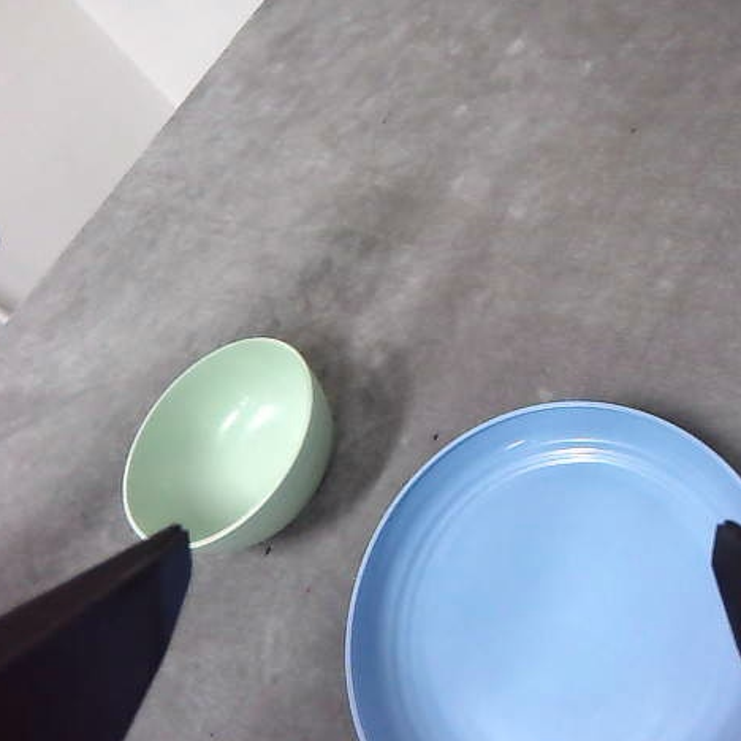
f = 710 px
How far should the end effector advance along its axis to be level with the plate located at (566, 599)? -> 16.4 centimetres
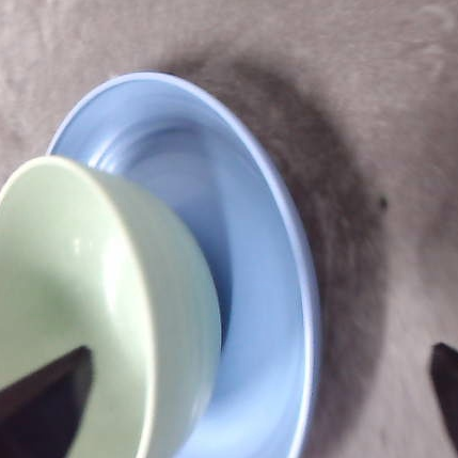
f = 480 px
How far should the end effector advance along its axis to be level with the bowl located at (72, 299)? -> 12.2 centimetres
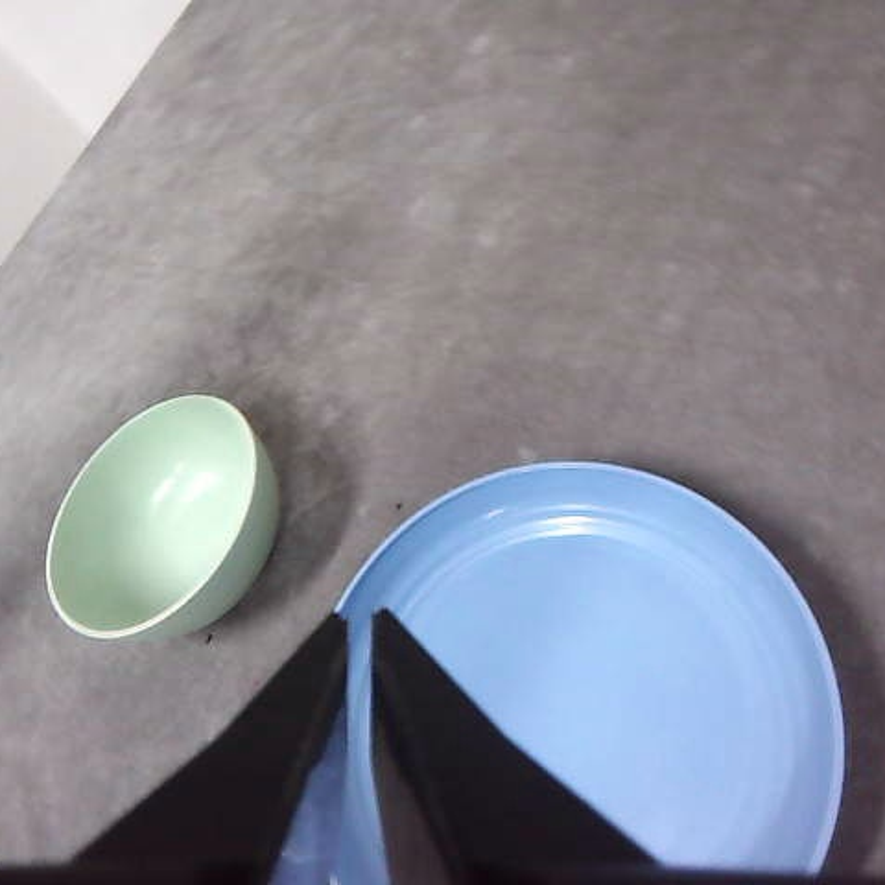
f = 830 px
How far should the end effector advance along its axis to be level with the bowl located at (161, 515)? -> 33.4 centimetres
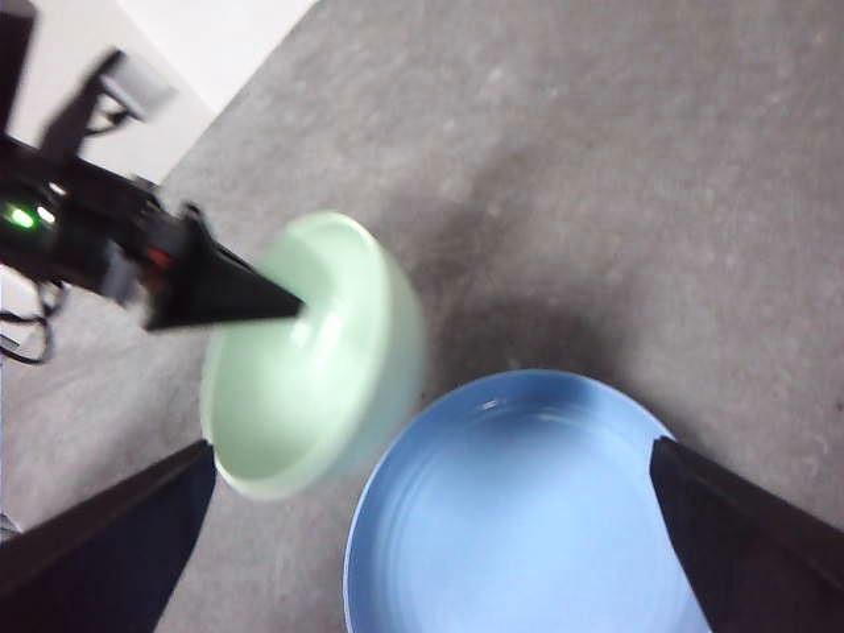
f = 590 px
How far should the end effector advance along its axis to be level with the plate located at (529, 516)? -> 16.5 centimetres
